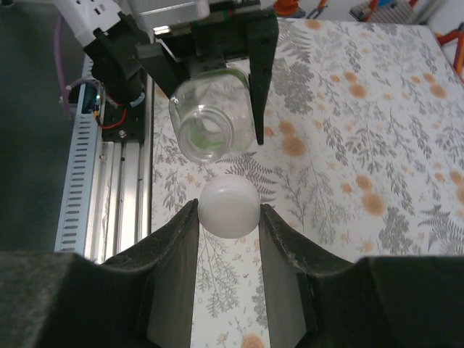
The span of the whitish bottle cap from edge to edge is 31 millimetres.
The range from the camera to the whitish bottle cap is 141 millimetres.
